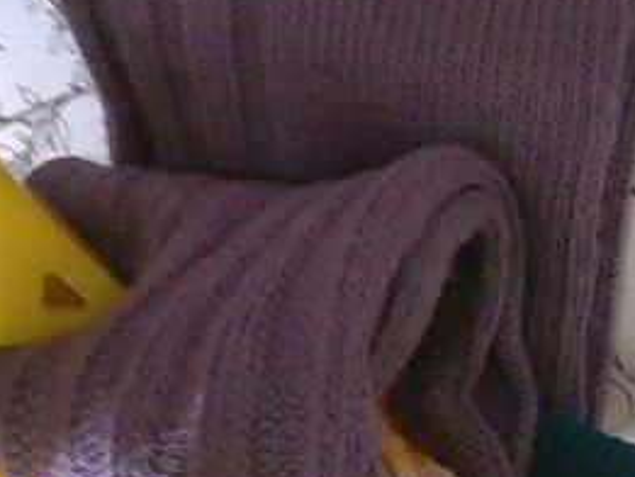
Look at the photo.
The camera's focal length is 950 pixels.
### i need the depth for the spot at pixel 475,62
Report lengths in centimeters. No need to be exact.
12

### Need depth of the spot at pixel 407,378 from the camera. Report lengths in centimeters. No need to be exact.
10

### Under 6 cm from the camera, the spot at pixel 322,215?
no

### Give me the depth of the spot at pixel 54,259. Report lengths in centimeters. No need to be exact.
11

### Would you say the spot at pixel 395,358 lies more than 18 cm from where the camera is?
no

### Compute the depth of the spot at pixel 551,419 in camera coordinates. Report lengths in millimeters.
112

